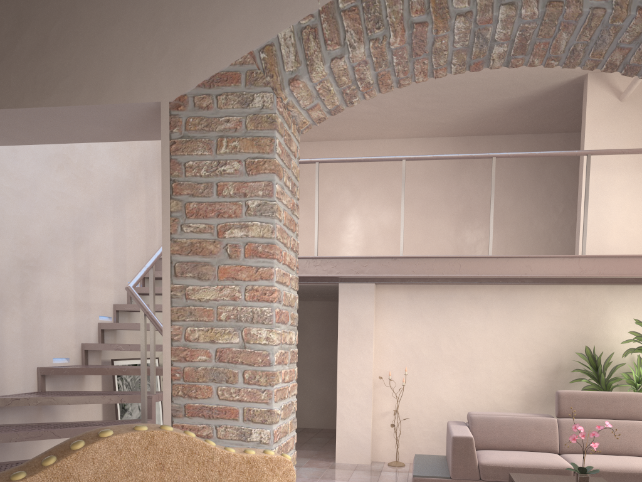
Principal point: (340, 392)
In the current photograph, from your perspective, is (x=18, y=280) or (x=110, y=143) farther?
(x=110, y=143)

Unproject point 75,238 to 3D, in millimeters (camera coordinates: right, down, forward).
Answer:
(-2191, -1275, 4704)

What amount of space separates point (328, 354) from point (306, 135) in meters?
3.19

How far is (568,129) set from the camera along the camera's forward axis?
758 cm

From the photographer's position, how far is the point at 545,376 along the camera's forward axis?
246 inches

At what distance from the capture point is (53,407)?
4491 mm

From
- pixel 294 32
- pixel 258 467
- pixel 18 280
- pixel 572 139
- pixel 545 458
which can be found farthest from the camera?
pixel 572 139

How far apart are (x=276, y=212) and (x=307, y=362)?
6.97 meters

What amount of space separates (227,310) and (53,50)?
1.21 metres

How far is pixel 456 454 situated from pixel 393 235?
4.34 meters

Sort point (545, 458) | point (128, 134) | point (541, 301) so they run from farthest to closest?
1. point (541, 301)
2. point (545, 458)
3. point (128, 134)

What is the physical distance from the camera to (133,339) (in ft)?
18.7

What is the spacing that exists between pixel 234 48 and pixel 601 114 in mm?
5344

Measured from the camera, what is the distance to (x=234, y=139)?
2.11 m

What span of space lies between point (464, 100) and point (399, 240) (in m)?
2.00

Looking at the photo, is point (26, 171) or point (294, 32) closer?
point (294, 32)

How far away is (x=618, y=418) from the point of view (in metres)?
5.28

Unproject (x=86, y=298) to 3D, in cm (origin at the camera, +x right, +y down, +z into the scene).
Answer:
(-218, -81, 488)

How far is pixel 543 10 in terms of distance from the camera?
193 centimetres

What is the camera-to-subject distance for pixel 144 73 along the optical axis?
2.14 metres

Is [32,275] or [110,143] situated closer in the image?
[32,275]

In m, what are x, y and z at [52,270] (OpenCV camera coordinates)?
(-2.24, -0.95, 4.43)

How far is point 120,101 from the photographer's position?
2163mm
